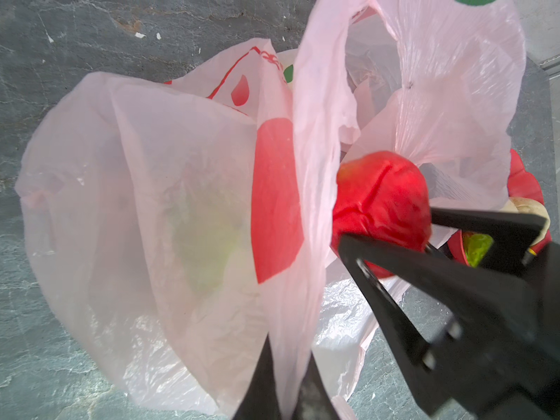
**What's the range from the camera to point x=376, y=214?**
12.4 cm.

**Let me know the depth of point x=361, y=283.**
12.9 cm.

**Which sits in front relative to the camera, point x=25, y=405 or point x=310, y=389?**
Point x=310, y=389.

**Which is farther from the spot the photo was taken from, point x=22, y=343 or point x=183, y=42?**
Point x=183, y=42.

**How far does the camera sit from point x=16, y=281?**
16.1 cm.

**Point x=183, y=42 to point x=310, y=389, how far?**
25.4 cm.

